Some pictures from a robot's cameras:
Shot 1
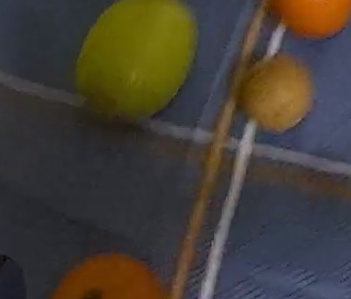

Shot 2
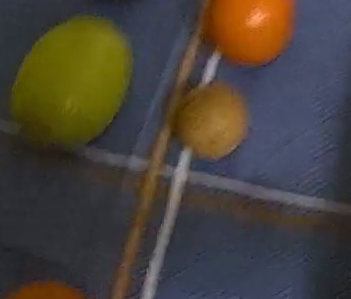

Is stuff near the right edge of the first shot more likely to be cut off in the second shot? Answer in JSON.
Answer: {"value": "no"}
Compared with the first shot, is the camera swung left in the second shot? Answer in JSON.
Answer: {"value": "no"}
